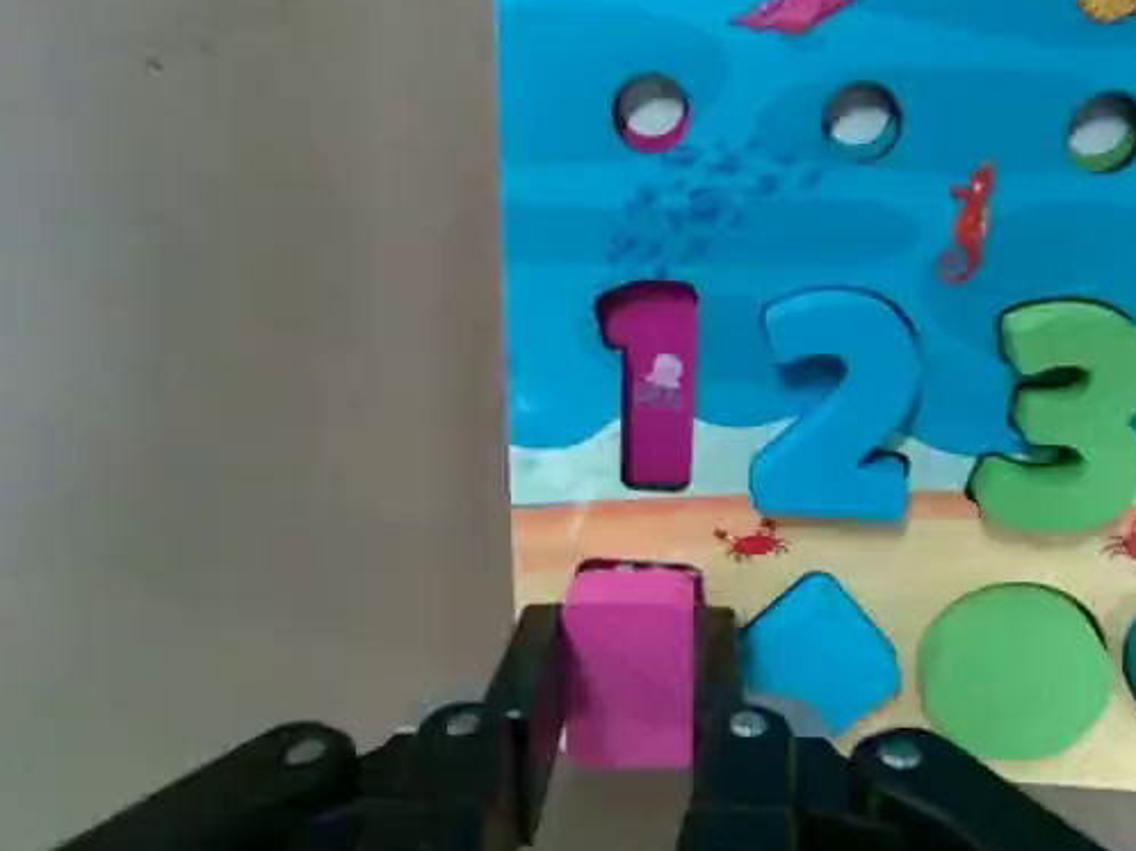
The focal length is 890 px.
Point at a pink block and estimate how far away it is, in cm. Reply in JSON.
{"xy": [630, 662], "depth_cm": 14.5}
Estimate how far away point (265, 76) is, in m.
0.14
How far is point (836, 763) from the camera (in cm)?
10.8
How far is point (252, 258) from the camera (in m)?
0.15
